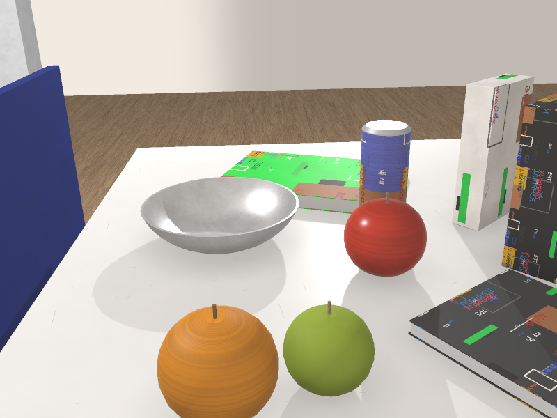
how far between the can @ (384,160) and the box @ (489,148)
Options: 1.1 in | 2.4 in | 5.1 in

5.1 in

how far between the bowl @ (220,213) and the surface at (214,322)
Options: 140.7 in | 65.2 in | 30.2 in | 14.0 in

14.0 in

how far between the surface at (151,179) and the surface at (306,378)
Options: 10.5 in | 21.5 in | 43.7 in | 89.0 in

21.5 in

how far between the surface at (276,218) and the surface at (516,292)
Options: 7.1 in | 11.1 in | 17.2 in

11.1 in

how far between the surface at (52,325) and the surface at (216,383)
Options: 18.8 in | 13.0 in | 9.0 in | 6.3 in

9.0 in

